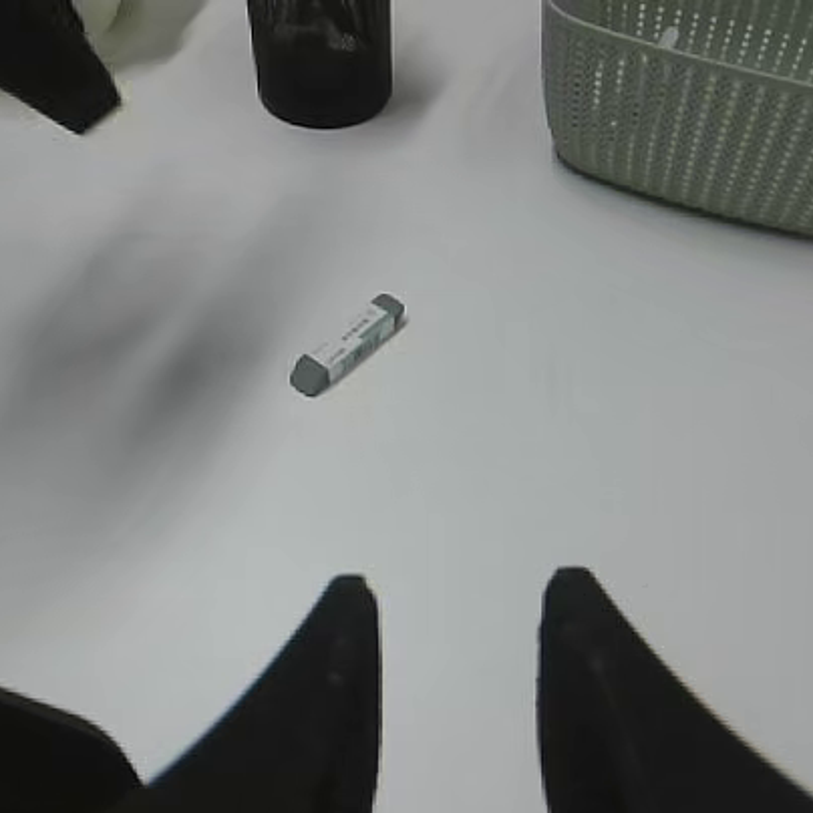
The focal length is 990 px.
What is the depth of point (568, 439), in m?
0.42
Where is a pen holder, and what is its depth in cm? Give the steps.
Location: (320, 51)
Opposite edges: (256, 64), (391, 64)
Span in pixels = 391 - 256 = 135 px
True span ~ 7.3 cm
Distance = focal length * true span / span in pixels = 990 * 7.3 / 135 = 53.5 cm
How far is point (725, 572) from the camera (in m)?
0.39
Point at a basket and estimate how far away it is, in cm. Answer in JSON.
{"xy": [763, 111], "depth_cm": 46.5}
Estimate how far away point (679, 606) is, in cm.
37.9
